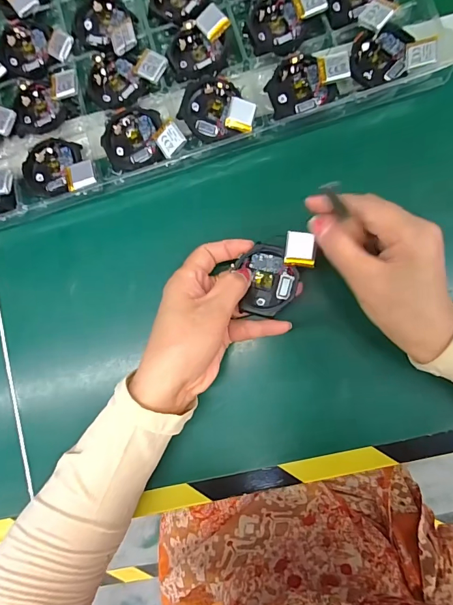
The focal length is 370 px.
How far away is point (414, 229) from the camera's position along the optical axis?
21.1 centimetres

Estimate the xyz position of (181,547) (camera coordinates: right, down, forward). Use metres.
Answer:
(-0.057, 0.309, 0.455)

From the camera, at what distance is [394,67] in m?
0.30

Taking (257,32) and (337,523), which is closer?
(257,32)

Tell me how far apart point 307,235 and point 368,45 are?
0.17 m

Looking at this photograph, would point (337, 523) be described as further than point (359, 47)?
Yes

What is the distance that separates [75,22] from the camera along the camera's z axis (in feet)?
1.12

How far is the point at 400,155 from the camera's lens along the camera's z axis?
0.31 metres

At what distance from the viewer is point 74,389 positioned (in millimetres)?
314

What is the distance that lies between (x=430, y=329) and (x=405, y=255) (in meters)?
0.05

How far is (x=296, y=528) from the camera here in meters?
0.38

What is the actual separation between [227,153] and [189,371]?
0.19 meters

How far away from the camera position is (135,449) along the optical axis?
0.25 meters

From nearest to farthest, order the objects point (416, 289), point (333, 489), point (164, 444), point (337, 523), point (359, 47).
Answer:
1. point (416, 289)
2. point (164, 444)
3. point (359, 47)
4. point (337, 523)
5. point (333, 489)

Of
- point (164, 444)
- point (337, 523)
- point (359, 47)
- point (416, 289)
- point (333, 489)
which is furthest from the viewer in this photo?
point (333, 489)

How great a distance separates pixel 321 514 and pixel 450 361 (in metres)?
0.25

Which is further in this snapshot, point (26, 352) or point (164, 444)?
point (26, 352)

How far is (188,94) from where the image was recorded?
304 millimetres

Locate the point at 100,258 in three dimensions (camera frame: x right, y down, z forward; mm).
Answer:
(-108, -36, 324)

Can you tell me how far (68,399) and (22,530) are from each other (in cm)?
9.7

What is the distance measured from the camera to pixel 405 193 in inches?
12.21

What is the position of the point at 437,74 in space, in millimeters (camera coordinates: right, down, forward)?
(165, -178, 294)

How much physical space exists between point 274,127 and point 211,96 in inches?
2.22
